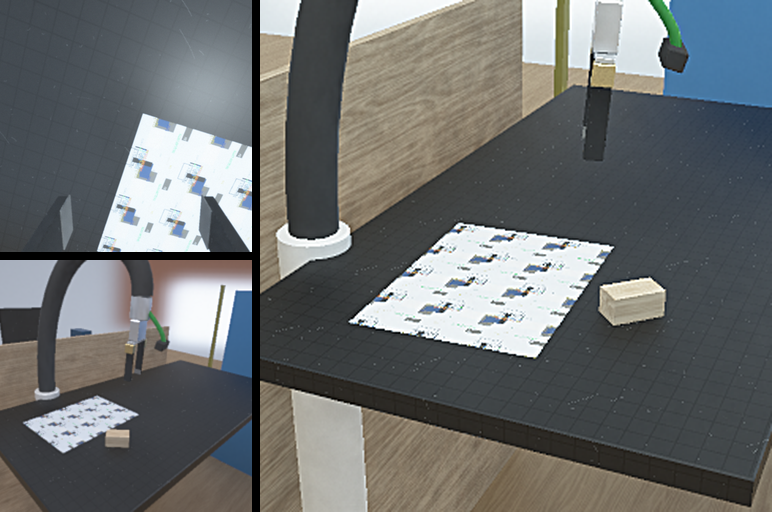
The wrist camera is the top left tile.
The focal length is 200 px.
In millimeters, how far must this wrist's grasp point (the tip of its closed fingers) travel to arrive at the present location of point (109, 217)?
171

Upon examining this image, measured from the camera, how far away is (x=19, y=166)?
0.854 feet

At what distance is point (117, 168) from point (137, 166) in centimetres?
2.6

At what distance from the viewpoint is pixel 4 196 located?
0.27 metres

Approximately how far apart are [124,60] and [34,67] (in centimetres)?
9.7

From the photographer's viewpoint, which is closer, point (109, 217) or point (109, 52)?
point (109, 52)

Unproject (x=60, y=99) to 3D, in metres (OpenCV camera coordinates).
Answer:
(-0.073, -0.030, 0.233)

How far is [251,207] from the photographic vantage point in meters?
0.26

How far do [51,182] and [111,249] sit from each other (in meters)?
0.13

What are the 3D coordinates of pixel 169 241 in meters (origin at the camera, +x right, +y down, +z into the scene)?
(0.061, 0.161, 0.283)

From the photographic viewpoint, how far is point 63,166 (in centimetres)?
25.7

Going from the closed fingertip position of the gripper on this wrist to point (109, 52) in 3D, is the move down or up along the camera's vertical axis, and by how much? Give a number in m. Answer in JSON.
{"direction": "up", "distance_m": 0.129}

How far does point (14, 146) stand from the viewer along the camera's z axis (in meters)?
0.25

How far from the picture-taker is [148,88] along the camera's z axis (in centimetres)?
22.4

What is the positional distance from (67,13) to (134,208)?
0.789 ft

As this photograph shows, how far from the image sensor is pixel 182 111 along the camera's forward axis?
9.03 inches

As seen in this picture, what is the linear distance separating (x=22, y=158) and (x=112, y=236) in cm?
15.9

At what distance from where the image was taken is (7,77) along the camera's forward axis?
9.03 inches

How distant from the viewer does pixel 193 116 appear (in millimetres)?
231

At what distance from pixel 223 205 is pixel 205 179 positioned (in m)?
0.05

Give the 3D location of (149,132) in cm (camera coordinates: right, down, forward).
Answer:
(2.8, 0.7, 23.8)
